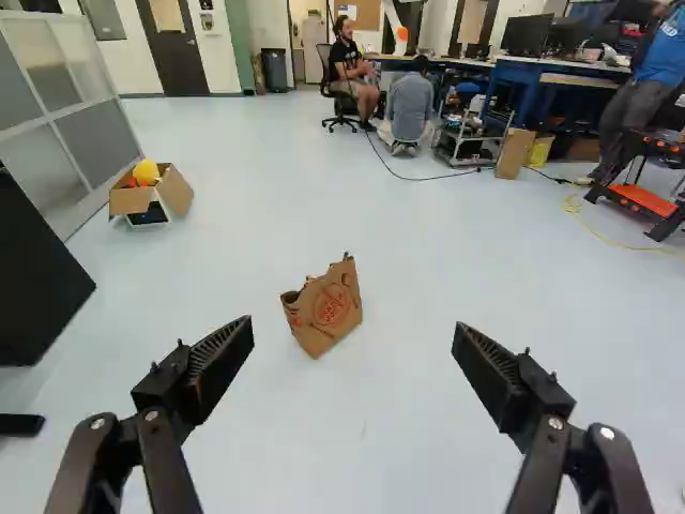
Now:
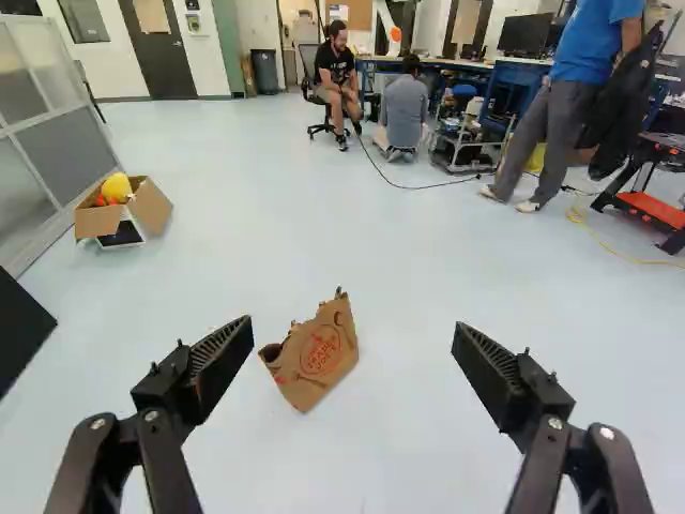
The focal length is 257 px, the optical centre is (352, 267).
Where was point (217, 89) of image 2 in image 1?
[229, 86]
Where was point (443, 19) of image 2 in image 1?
[449, 20]
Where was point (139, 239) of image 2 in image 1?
[165, 219]
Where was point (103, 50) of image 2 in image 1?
[119, 48]
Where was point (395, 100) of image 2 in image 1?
[402, 96]
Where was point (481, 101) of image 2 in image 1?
[483, 98]
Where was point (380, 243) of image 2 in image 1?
[383, 227]
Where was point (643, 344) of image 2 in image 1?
[621, 315]
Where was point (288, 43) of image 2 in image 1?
[297, 42]
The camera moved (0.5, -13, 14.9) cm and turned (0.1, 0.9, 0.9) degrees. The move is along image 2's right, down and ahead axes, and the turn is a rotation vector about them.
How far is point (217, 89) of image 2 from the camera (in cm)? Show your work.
In image 1: (229, 86)
Lens distortion: small
Without the rotation = (229, 86) rotated by (-0.1, -0.9, -0.9) degrees = (221, 87)
Disparity in x = 221 − 217 = 4 px, too small to triangulate
Depth by eye ≈ 553.4 cm
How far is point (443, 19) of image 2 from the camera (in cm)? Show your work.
In image 1: (449, 20)
Lens distortion: small
Without the rotation = (449, 20) rotated by (-0.1, -0.9, -0.9) degrees = (440, 21)
Disparity in x = 440 − 443 = -3 px, too small to triangulate
Depth by eye ≈ 536.8 cm
